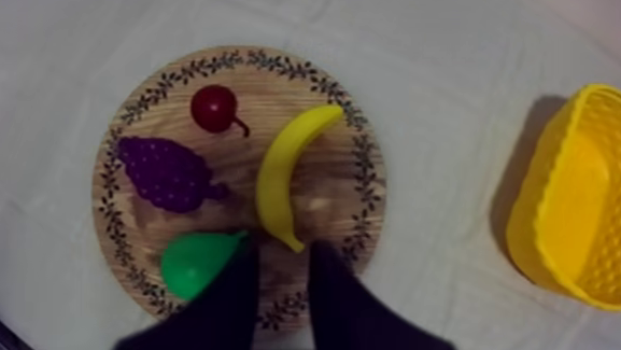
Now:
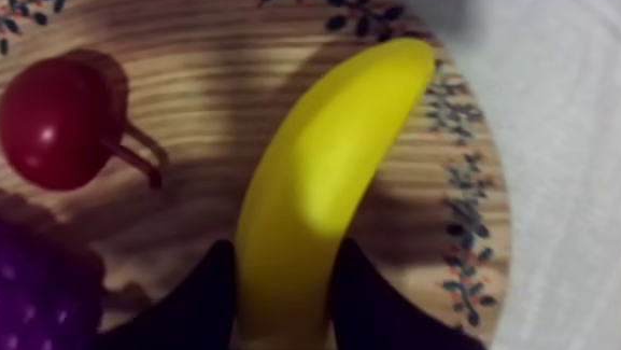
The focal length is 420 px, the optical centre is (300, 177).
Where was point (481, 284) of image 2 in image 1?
[372, 190]
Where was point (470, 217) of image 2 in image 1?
[365, 159]
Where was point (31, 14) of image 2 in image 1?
[201, 71]
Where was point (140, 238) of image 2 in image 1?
[232, 162]
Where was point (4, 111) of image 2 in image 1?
[200, 95]
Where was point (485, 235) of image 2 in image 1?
[372, 167]
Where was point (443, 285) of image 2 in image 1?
[355, 189]
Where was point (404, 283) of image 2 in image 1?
[339, 187]
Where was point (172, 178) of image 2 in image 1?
[250, 138]
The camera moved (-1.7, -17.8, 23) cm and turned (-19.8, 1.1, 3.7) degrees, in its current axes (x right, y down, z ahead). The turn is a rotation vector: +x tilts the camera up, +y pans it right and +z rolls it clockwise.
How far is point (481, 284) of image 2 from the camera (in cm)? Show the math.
In image 1: (372, 190)
Lens distortion: too large to triangulate
Depth: about 16.3 cm
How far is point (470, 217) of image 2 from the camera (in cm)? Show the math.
In image 1: (365, 159)
Lens distortion: too large to triangulate
Depth: about 15.7 cm
